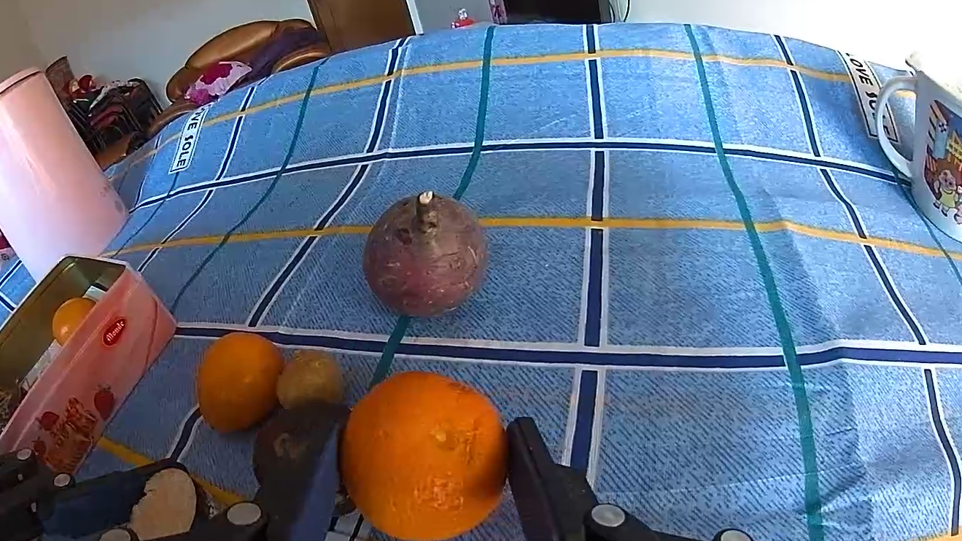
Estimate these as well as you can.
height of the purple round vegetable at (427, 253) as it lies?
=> Roughly 5.0 centimetres.
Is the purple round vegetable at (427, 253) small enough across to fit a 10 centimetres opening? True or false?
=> True.
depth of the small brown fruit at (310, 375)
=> Roughly 15.4 centimetres.
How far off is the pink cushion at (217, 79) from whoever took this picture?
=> Roughly 283.1 centimetres.
